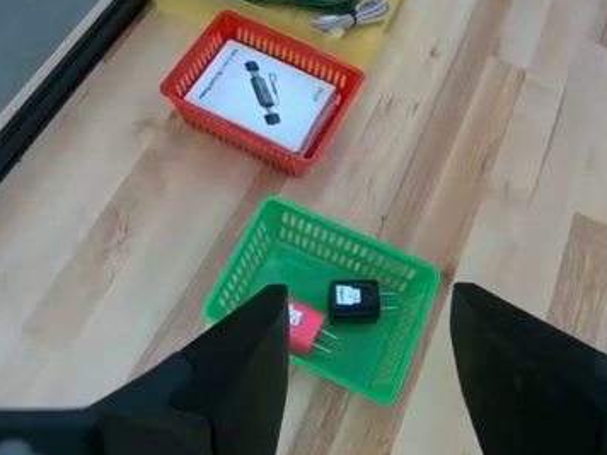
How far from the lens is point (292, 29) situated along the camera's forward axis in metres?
0.588

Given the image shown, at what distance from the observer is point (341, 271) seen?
1.578ft

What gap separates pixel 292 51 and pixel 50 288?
29.9 centimetres

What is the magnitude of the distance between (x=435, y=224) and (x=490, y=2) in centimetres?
30.2

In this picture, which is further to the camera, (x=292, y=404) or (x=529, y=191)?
(x=529, y=191)

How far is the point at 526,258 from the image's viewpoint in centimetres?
50.1

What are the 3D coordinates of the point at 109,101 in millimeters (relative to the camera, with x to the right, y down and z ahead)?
(-187, -122, 537)

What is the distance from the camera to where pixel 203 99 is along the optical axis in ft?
1.659

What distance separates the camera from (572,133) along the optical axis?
561 millimetres

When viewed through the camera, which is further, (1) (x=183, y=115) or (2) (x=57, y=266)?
(1) (x=183, y=115)

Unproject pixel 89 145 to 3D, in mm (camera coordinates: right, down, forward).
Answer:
(-198, -76, 517)

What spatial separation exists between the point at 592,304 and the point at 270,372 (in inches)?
19.18

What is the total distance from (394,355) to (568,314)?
177 millimetres

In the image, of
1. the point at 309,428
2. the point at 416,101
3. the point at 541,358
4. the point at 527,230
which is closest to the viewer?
the point at 541,358

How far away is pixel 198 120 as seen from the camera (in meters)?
0.502

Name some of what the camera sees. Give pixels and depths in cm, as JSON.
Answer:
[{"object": "white card", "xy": [263, 86], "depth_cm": 51.3}]

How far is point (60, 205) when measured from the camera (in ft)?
1.614

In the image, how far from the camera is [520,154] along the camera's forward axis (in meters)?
0.547
